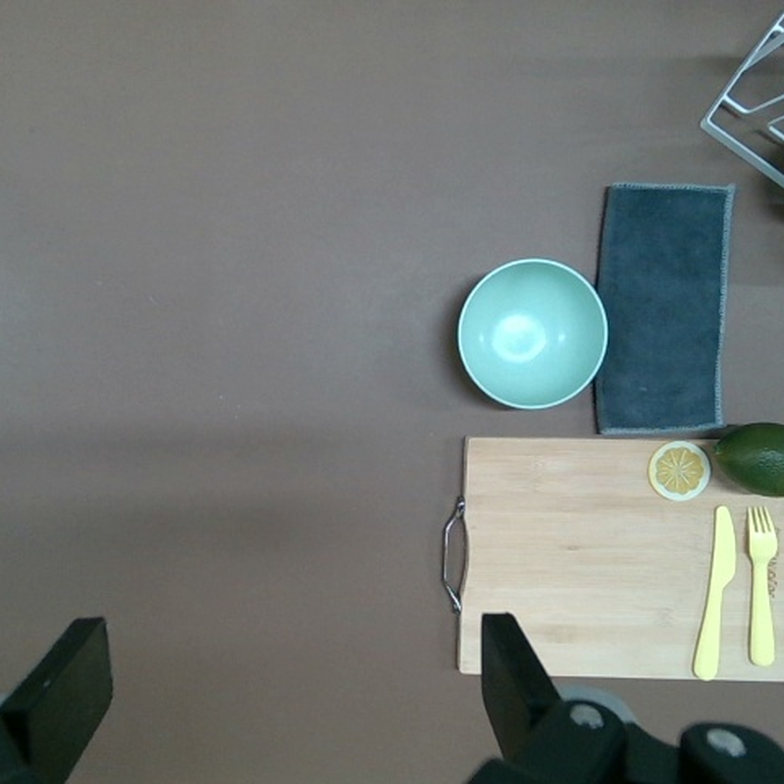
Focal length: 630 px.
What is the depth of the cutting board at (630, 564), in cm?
62.2
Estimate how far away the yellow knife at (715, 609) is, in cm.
62.3
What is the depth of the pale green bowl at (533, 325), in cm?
56.7
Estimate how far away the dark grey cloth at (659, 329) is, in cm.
59.9
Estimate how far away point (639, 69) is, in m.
0.59
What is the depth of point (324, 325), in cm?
61.0
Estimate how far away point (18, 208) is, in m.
0.61
